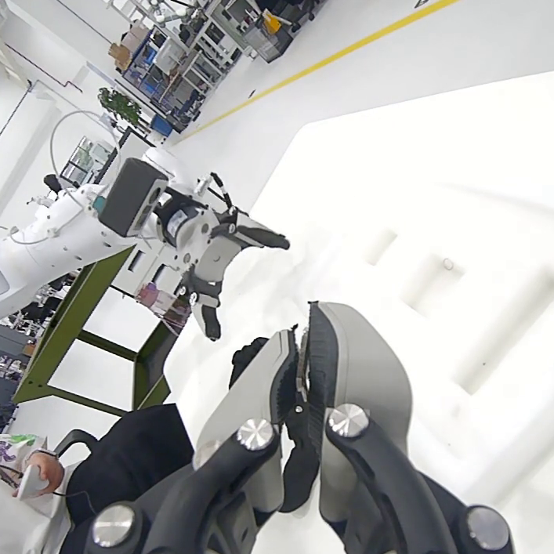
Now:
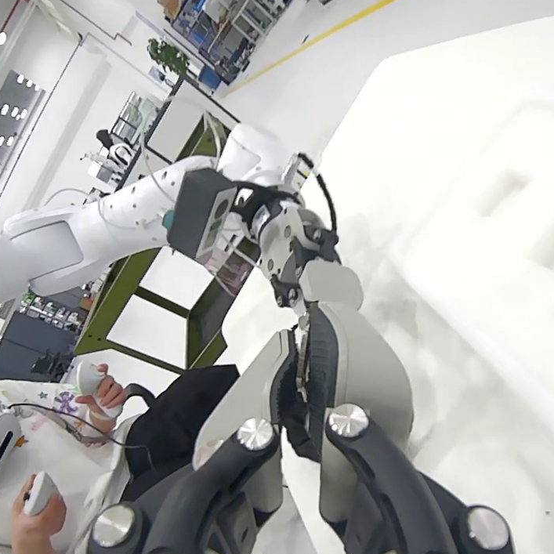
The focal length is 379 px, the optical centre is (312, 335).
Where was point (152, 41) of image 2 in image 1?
[103, 89]
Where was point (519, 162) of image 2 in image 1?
[395, 219]
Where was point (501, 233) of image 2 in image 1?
[380, 278]
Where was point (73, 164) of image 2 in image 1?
[18, 207]
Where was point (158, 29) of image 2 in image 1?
[109, 79]
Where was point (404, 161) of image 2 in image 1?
[319, 214]
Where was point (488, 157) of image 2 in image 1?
[374, 215]
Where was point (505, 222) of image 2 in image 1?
[384, 269]
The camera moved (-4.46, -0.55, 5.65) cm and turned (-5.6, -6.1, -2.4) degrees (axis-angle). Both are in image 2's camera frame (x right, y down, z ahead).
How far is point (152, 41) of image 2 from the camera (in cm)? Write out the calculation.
Same point in image 1: (103, 89)
Lens distortion: too large to triangulate
Depth by eye: about 517.3 cm
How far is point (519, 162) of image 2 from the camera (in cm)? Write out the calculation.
Same point in image 1: (395, 219)
Lens distortion: too large to triangulate
Depth by eye: about 30.9 cm
